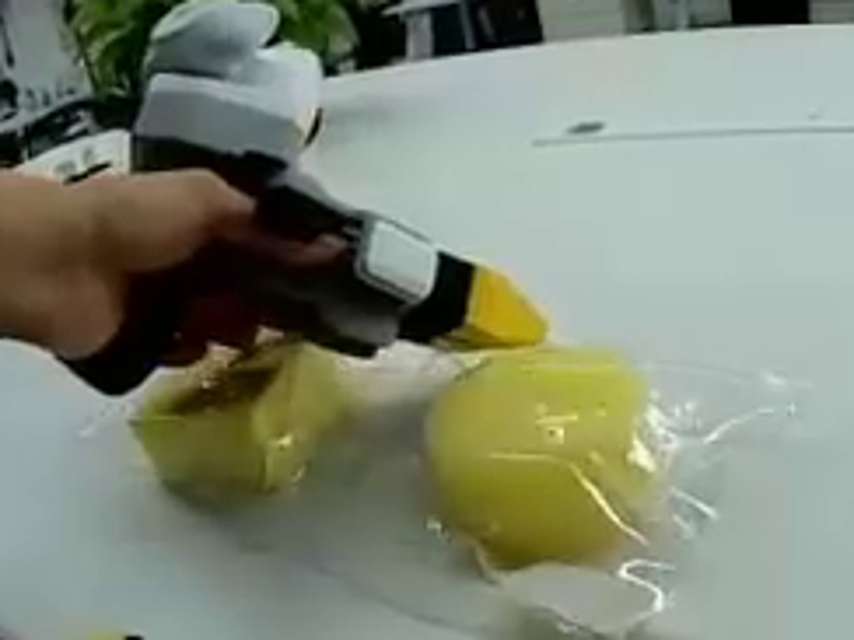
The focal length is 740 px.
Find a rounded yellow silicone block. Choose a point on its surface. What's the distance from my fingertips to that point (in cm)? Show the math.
Where the fingertips would meet: at (574, 618), depth ≈ 12.8 cm
Rounded yellow silicone block: at (544, 456), depth ≈ 22.1 cm
Ahead = object depth - fingertip depth = 22.1 - 12.8 = 9.3 cm
Right of the fingertips ≈ -0.2 cm
Down from the fingertips ≈ -1.3 cm
Distance = √(ahead² + right² + down²) = √(9.3² + (-0.2)² + (-1.3)²) = 9.4 cm
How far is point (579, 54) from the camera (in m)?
1.046
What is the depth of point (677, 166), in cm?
54.0
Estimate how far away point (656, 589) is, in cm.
21.2
